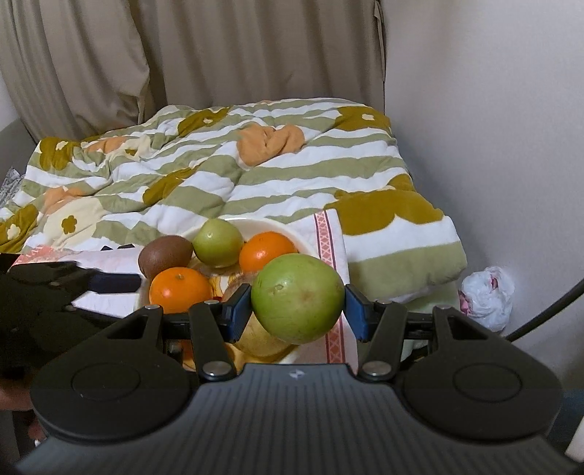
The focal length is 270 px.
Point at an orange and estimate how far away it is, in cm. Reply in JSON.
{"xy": [270, 244], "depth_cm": 26.2}
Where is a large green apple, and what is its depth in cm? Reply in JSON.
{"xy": [296, 294], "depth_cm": 11.7}
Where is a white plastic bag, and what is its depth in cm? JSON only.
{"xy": [487, 291], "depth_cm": 50.6}
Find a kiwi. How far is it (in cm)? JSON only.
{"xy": [165, 253], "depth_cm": 25.1}
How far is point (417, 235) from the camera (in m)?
0.426
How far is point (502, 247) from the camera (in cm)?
51.8
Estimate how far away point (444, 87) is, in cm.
64.8
